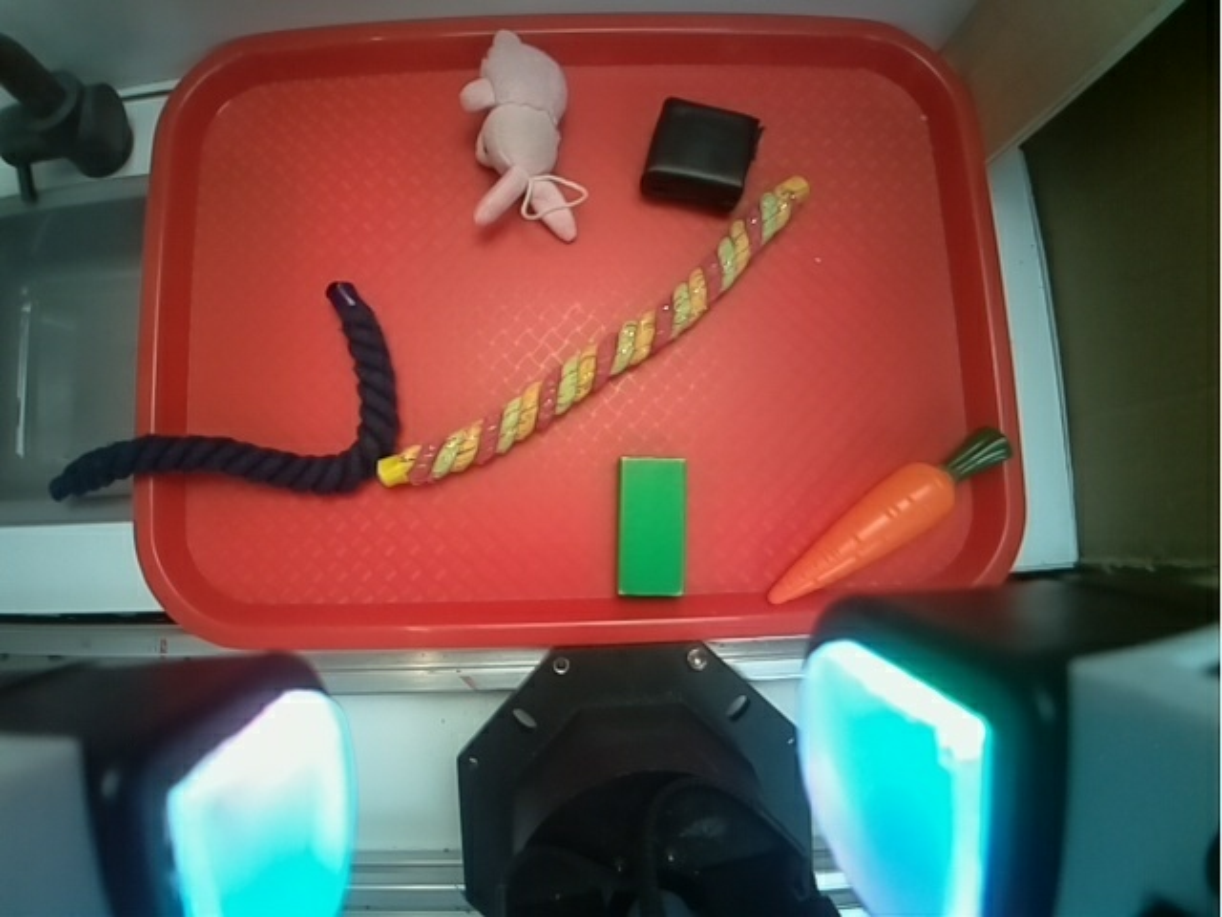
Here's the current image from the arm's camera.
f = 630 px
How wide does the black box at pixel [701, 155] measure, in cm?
The breadth of the black box at pixel [701, 155] is about 4.8 cm.
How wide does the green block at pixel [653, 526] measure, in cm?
The breadth of the green block at pixel [653, 526] is about 3.0 cm.
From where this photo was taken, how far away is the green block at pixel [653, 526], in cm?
The distance from the camera to the green block at pixel [653, 526] is 27.9 cm.
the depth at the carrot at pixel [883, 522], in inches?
The depth of the carrot at pixel [883, 522] is 10.6 in.
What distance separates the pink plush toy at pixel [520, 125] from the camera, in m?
From the lens, the pink plush toy at pixel [520, 125] is about 0.291 m away.
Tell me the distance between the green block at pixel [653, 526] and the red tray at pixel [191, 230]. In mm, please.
The segment joining the green block at pixel [653, 526] and the red tray at pixel [191, 230] has a length of 269 mm.
